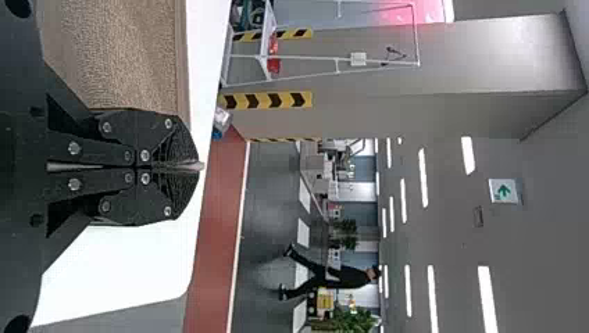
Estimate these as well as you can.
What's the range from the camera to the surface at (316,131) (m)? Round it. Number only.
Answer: 2.86
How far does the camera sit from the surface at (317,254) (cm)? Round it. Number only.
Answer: 1006
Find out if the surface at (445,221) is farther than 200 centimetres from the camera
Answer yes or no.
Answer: yes
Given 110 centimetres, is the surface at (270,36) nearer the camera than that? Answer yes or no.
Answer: no
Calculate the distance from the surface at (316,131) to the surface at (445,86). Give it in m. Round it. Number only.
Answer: 1.15
